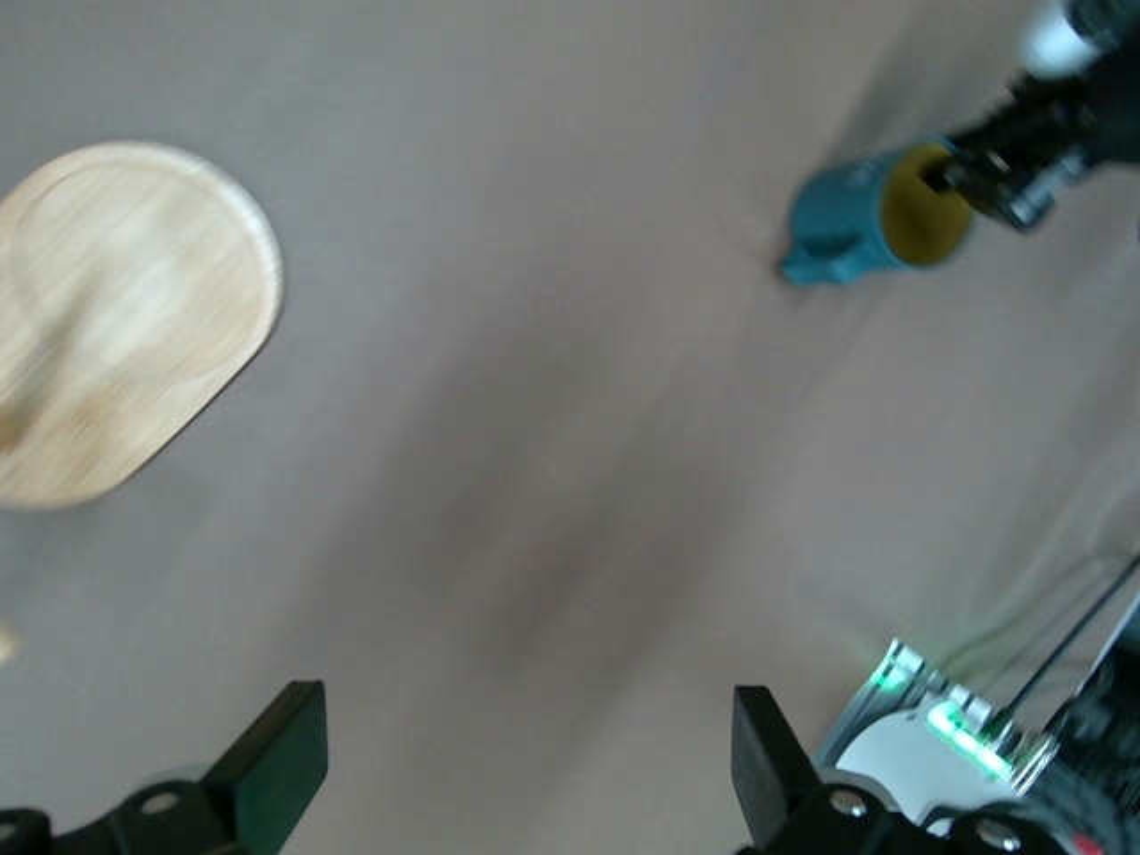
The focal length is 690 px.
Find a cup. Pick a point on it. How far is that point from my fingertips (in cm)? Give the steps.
Where the fingertips would meet: pixel (532, 696), depth ≈ 16.4 cm
Cup: pixel (868, 214), depth ≈ 42.6 cm
Ahead = object depth - fingertip depth = 42.6 - 16.4 = 26.2 cm
Right of the fingertips ≈ 19.2 cm
Down from the fingertips ≈ -19.9 cm
Straight-line distance = √(ahead² + right² + down²) = √(26.2² + 19.2² + (-19.9)²) = 38.1 cm
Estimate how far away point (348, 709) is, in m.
0.463
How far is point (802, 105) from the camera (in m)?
0.490
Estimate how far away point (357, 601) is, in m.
0.452
